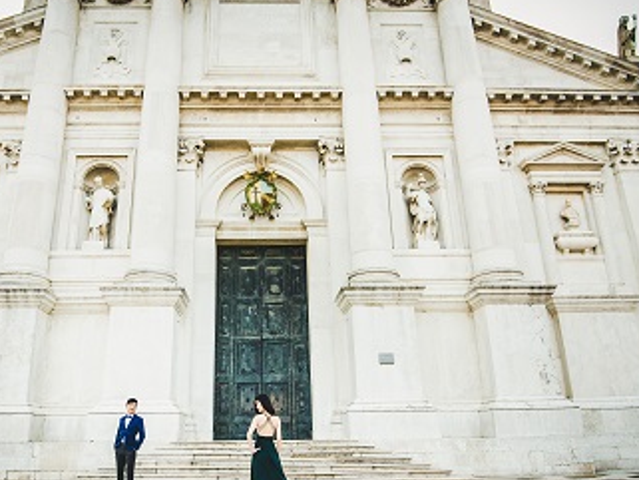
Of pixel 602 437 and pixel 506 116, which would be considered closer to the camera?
pixel 602 437

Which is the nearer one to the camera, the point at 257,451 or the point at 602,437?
the point at 257,451

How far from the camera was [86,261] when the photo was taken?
508 inches

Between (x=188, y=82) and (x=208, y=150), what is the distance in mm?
2021

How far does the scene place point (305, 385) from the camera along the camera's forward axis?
13436 mm

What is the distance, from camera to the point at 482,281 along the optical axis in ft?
42.8

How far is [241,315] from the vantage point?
14.0 meters

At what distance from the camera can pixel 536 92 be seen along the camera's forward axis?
52.2 ft

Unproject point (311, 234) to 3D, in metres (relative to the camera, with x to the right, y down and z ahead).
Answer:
(-0.28, -0.15, 14.53)

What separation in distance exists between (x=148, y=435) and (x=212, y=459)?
1584 mm

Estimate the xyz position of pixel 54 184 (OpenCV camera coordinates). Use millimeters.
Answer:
(-6620, -1383, 13050)

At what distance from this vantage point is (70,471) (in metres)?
9.83

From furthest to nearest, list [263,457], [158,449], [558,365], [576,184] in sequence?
1. [576,184]
2. [558,365]
3. [158,449]
4. [263,457]

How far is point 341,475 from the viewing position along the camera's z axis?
9.61 m

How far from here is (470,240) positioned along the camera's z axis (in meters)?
14.1

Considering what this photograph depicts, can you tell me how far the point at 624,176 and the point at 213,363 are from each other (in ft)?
39.6

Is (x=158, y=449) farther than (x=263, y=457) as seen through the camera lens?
Yes

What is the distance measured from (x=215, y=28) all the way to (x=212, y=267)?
7302 mm

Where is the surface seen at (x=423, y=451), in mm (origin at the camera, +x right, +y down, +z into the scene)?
(1992, 4188, 11091)

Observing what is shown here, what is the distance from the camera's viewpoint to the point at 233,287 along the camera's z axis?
1420 cm

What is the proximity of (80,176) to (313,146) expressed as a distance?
6306 millimetres

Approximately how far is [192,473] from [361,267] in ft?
19.2

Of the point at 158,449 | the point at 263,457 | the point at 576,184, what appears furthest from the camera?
the point at 576,184
